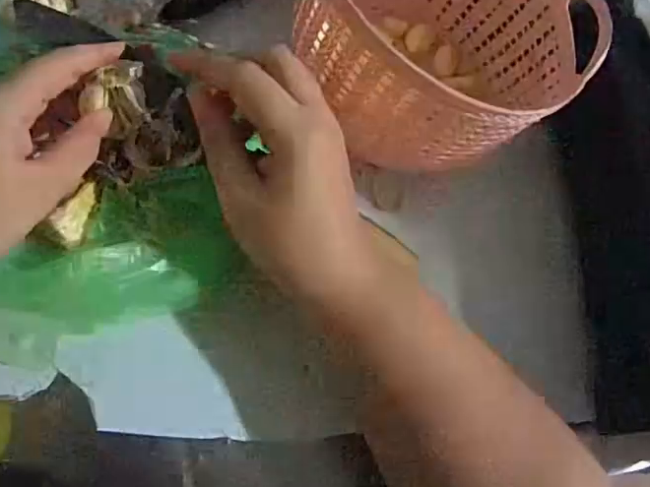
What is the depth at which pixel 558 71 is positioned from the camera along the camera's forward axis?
0.364 meters

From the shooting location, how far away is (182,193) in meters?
0.339

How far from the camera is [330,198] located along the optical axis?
0.279 m

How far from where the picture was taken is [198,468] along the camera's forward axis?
12.42 inches

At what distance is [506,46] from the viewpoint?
1.365 ft

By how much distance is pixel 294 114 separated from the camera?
27.2cm

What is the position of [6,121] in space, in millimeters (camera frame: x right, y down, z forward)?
(-141, -53, 239)

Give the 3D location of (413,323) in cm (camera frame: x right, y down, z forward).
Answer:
(4.5, 4.0, 30.1)

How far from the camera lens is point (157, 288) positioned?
0.308m

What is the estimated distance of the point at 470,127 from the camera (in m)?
0.313

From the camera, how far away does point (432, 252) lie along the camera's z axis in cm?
41.2
